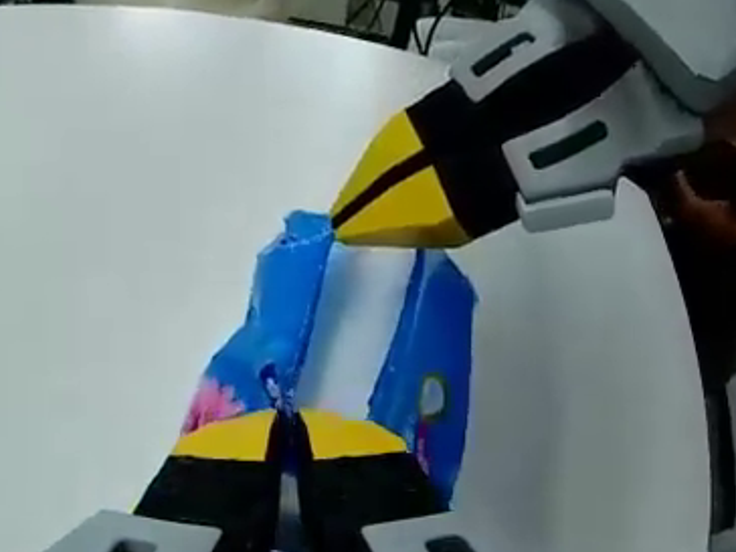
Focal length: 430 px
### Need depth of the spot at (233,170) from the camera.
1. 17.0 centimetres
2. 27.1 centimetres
2. 27.1 centimetres

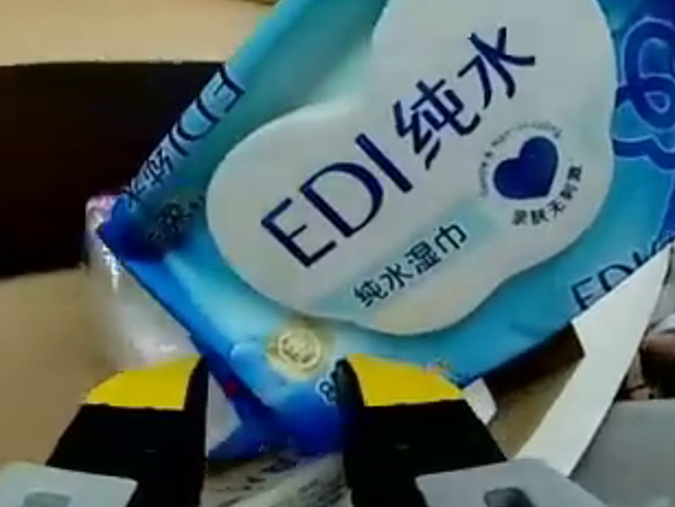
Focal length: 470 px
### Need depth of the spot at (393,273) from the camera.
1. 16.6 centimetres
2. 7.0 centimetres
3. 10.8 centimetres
3. 10.8 centimetres

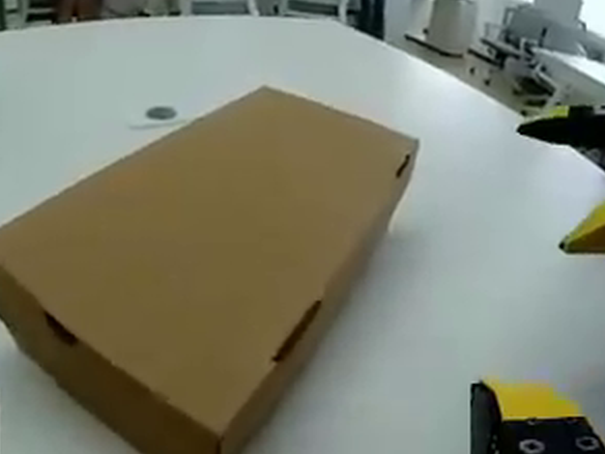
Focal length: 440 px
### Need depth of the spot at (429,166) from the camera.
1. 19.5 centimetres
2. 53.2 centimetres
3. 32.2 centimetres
2. 53.2 centimetres

